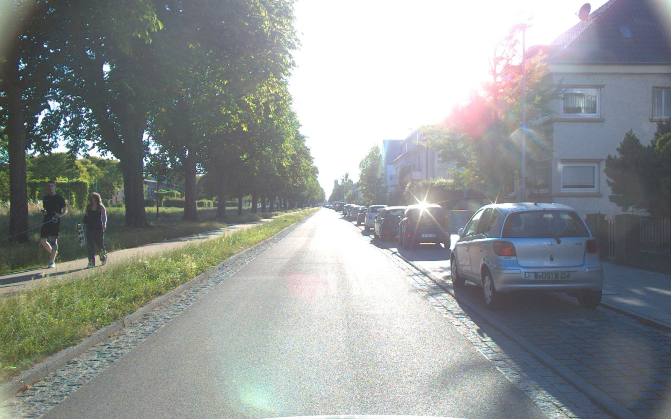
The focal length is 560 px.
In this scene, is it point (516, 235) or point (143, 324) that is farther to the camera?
point (516, 235)

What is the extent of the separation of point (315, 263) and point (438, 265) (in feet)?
9.96

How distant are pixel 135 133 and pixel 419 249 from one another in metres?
14.3

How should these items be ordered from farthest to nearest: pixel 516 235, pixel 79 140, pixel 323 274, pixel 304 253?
pixel 79 140
pixel 304 253
pixel 323 274
pixel 516 235

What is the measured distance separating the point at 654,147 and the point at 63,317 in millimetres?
11452

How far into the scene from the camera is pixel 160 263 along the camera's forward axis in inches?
451

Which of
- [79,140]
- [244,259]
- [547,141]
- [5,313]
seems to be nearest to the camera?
[5,313]

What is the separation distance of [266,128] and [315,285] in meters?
30.9

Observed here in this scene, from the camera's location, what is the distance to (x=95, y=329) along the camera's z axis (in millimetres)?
6591

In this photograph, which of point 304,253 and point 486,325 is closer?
point 486,325

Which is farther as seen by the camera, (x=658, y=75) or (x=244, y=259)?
(x=658, y=75)

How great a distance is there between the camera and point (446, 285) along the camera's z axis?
1061cm

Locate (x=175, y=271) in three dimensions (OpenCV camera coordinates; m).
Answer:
(-3.25, 1.23, 11.08)

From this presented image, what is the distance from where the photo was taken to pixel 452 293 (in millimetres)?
9797

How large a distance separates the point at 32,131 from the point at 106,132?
22.2ft

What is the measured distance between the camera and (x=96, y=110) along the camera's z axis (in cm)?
2341

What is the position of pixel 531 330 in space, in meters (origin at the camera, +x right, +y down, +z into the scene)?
(2.52, 1.56, 7.44)

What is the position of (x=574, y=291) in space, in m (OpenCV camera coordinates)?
(3.48, 1.22, 8.44)

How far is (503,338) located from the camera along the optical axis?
21.6ft

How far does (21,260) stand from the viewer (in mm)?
12268

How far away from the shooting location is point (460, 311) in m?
8.22

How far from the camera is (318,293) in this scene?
31.1 ft

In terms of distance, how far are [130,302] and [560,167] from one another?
810 inches
